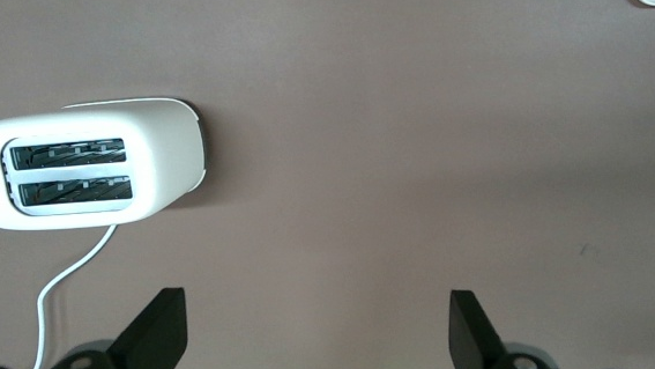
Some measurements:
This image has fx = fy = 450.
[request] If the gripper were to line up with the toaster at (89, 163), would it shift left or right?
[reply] left
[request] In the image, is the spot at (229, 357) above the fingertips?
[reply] no
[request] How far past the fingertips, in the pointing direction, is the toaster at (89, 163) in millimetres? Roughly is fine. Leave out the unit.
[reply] 329
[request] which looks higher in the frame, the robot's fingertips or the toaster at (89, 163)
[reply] the toaster at (89, 163)
